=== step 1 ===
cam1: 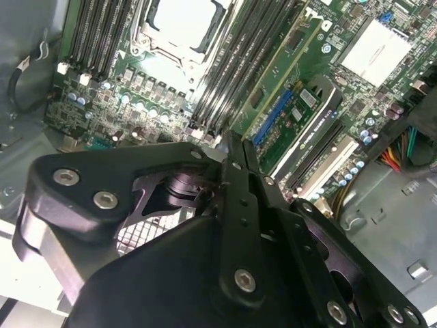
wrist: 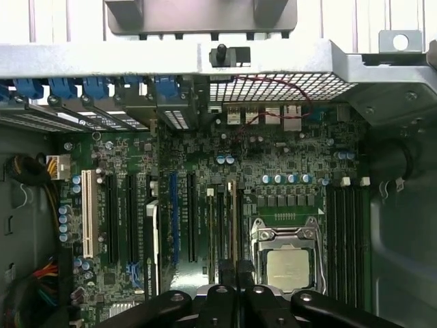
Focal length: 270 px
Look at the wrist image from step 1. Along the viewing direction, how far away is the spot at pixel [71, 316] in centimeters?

~26.9 cm

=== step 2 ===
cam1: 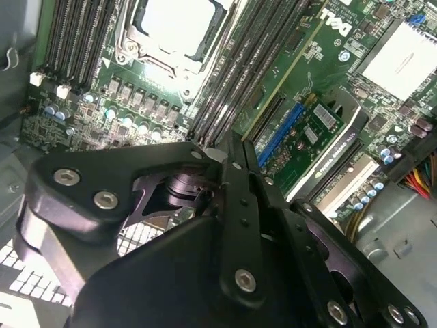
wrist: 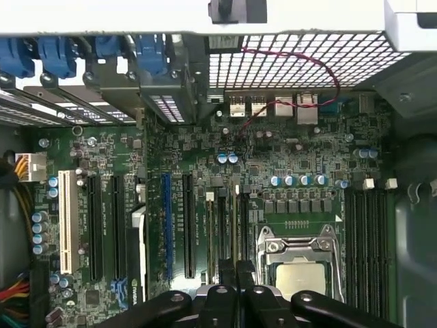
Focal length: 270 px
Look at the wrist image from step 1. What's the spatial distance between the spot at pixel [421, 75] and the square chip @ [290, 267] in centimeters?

~20.1 cm

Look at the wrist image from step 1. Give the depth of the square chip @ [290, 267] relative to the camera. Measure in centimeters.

~27.3 cm

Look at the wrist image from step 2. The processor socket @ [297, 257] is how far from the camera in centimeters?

~23.5 cm

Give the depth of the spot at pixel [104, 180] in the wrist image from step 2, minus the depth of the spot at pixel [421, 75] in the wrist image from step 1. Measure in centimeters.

8.8 cm

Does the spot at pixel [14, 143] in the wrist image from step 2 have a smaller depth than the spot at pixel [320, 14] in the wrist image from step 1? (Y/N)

Y

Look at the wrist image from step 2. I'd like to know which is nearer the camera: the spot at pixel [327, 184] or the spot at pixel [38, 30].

the spot at pixel [38, 30]

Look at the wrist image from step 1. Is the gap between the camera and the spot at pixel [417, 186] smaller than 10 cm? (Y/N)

N

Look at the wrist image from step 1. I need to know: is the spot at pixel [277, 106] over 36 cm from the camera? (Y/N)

N

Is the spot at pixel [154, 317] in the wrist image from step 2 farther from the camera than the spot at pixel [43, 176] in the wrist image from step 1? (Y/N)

N

